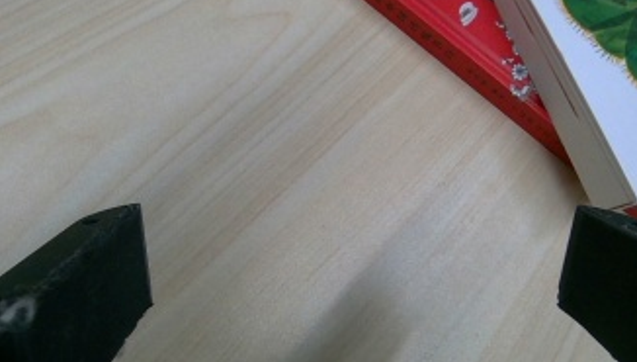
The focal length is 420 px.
- Where along the depth axis is pixel (x=217, y=83), counting from the camera in cm? A rough figure will do. Leave out the unit.
= 14
- Pixel (x=522, y=265) from pixel (x=2, y=0), distance in cm? A rough figure will do. Leave out the unit.
= 20
- How far into the scene is pixel (x=2, y=0), counting from the camera in cm? A rough figure will do. Leave out the unit.
= 14
